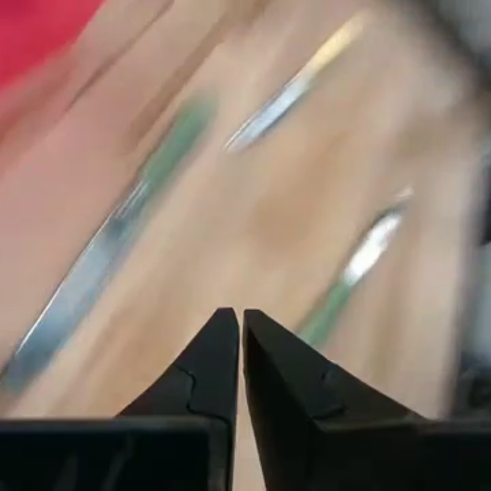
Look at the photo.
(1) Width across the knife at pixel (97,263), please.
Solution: 0.8 inches
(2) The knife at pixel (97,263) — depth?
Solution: 9.3 inches
